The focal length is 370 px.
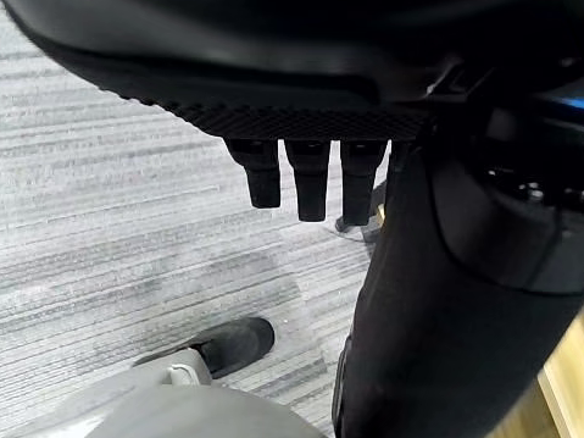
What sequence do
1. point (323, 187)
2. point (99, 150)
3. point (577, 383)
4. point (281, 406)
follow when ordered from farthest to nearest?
point (99, 150) > point (577, 383) > point (323, 187) > point (281, 406)

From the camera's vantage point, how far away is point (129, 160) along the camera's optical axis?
0.573 metres

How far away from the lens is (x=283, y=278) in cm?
57.9

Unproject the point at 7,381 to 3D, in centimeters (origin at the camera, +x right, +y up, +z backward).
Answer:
(-34.3, -19.8, -51.0)

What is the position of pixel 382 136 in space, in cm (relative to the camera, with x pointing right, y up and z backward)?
(2.1, 2.0, -8.4)

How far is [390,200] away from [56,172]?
60.0 cm

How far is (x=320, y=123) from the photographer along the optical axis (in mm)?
81

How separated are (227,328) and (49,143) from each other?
0.354 m

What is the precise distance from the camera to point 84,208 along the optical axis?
553 mm

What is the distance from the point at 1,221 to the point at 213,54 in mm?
600

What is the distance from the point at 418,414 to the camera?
0.212 feet

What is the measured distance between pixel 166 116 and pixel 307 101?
1.893 ft

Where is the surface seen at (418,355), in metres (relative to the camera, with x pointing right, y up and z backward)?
(0.021, -0.022, -0.058)

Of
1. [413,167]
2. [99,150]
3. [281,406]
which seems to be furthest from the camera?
[99,150]

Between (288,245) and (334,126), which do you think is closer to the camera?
(334,126)

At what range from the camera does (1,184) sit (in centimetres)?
54.1

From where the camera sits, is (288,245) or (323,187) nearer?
(323,187)

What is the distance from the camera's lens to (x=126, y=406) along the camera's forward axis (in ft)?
0.631

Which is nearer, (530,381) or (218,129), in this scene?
(530,381)

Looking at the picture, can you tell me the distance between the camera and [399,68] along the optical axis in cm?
5.3

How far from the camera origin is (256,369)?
1.796 ft

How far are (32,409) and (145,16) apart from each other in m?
0.606

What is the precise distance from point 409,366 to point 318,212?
0.106 meters
